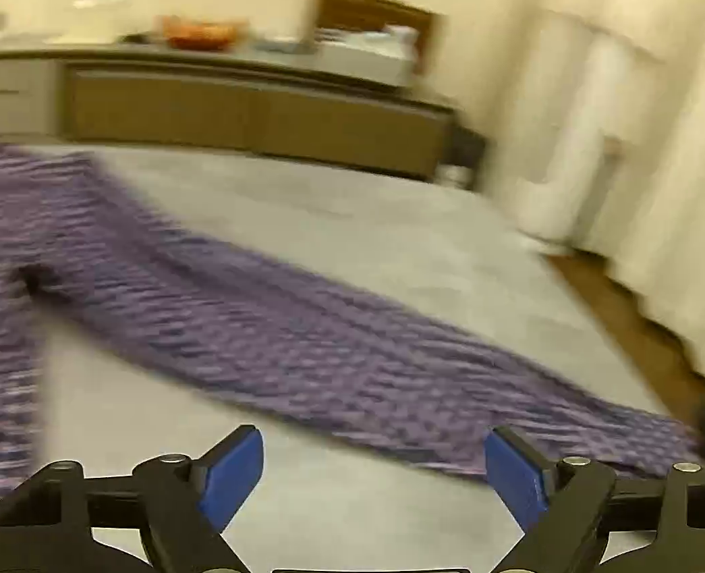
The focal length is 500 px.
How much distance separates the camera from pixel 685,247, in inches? Maybe 47.9 inches.
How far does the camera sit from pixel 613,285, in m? It's 1.525 metres away.
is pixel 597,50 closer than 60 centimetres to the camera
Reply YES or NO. NO
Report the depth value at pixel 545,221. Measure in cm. That's 154.7 centimetres.
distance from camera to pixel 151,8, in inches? Maybe 53.5 inches.
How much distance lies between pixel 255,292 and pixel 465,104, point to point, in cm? Best guess: 160.8 centimetres.
